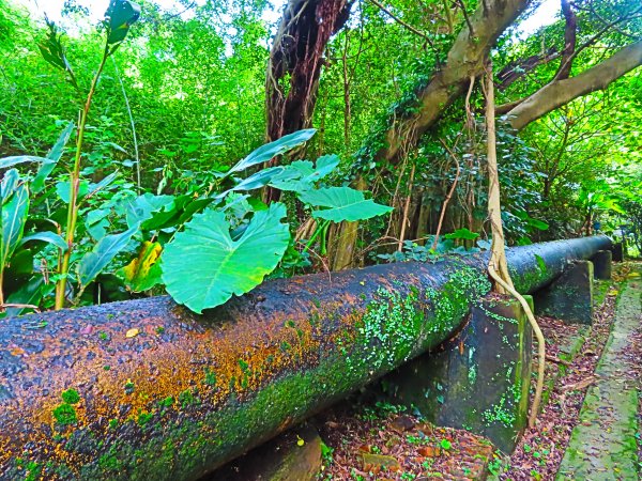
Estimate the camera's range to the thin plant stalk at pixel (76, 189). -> 67.4 in
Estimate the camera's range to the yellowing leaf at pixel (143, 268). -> 66.5 in
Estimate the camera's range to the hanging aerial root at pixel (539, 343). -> 112.7 in
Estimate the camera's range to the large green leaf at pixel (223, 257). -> 56.3 in
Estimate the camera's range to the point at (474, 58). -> 163.2 in
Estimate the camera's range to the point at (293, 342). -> 61.6 in
